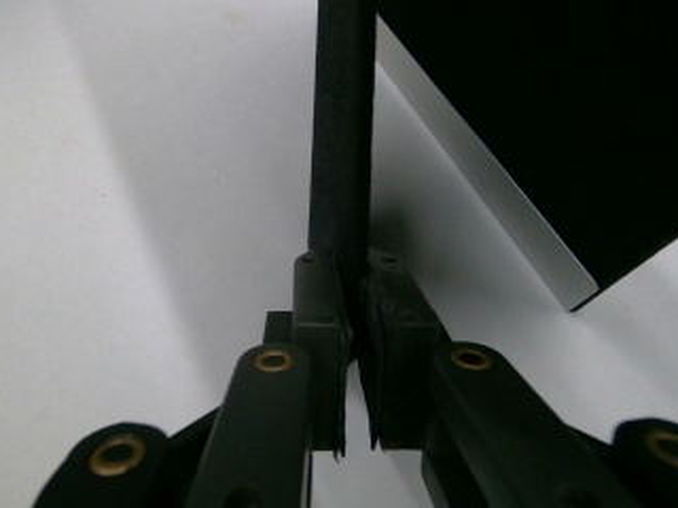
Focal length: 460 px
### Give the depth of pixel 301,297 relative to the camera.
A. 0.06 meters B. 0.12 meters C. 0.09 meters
C. 0.09 meters

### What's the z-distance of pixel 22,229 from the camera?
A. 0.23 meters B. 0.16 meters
B. 0.16 meters

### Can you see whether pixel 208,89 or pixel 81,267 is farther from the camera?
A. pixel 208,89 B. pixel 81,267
A. pixel 208,89

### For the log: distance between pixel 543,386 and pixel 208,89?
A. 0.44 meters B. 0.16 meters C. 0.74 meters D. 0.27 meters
B. 0.16 meters

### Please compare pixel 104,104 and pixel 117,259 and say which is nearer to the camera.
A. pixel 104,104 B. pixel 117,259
B. pixel 117,259

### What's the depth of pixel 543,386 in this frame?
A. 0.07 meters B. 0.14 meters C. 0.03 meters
B. 0.14 meters

